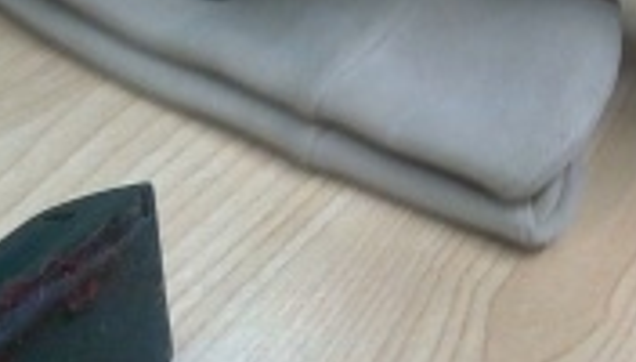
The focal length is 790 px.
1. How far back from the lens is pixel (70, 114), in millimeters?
The depth is 211 mm.
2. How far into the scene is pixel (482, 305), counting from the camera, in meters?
Approximately 0.160 m.
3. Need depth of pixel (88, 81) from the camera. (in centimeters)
It's roughly 22.1 cm from the lens.
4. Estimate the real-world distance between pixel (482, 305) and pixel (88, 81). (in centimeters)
That's roughly 12.3 cm.
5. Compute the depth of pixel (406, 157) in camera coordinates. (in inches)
Its depth is about 7.2 in.
